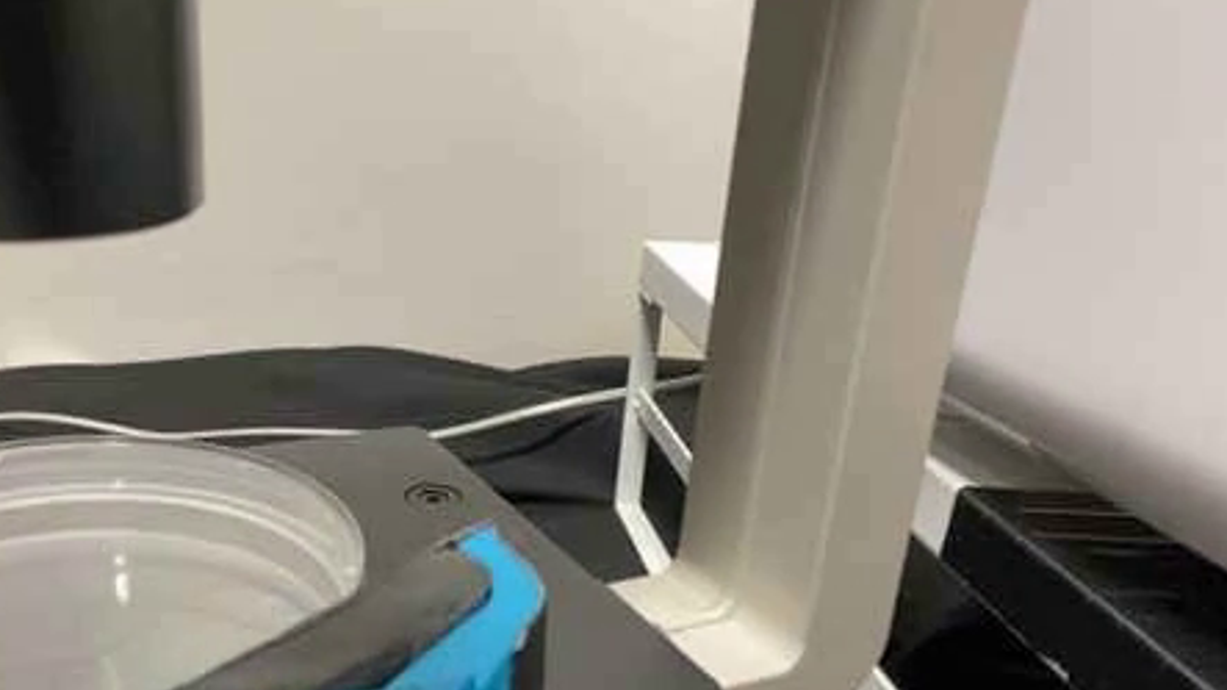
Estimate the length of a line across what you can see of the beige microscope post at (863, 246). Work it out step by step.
True size ≈ 4.1 cm
Opposite edges: (728, 218), (969, 269)
Apparent size = √((969 - 728)² + (269 - 218)²) = 246 px
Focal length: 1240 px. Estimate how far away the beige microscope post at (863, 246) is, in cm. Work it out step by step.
Depth = focal length × true size / apparent size = 1240 × 4.1 / 246 = 20.7 cm
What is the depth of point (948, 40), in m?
0.183
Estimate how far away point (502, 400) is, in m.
0.735
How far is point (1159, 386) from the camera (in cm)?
27.1
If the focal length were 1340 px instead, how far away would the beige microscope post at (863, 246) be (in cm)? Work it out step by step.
Depth = focal length × true size / apparent size = 1340 × 4.1 / 246 = 22.3 cm
